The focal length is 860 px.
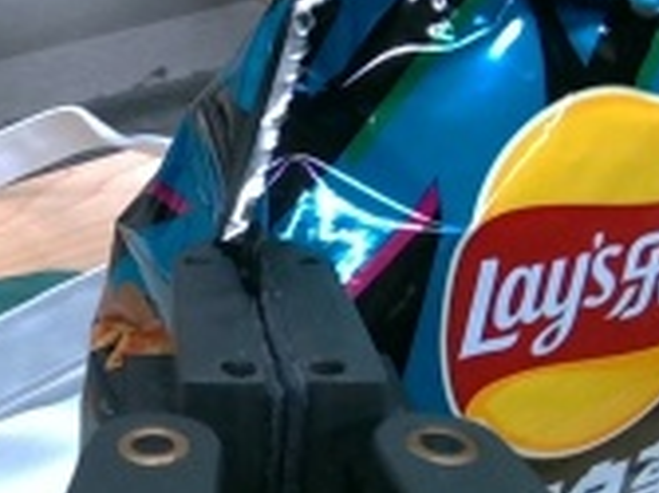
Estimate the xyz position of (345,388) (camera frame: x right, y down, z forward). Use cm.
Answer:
(0.1, 1.3, 8.2)

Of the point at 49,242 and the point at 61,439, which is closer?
the point at 61,439

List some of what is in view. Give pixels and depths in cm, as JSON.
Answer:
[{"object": "chip bag", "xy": [582, 242], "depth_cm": 14.8}]

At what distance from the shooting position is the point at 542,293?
0.15 meters

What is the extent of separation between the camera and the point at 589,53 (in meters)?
0.14

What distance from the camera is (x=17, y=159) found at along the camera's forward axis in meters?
0.37

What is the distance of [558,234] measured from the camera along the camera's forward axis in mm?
145

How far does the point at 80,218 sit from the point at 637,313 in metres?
0.28

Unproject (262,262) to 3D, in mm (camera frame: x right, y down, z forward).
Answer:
(-9, 2, 110)

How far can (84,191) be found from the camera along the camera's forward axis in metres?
0.40

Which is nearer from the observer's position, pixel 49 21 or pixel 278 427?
pixel 278 427

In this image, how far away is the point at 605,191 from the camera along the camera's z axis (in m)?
0.15

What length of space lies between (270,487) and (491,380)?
71 mm

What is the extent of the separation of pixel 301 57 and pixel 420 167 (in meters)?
0.02

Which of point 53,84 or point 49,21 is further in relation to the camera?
point 49,21

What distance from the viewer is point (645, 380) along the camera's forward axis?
0.17m

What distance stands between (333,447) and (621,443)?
10.9 cm

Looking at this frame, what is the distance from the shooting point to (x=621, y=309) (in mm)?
160
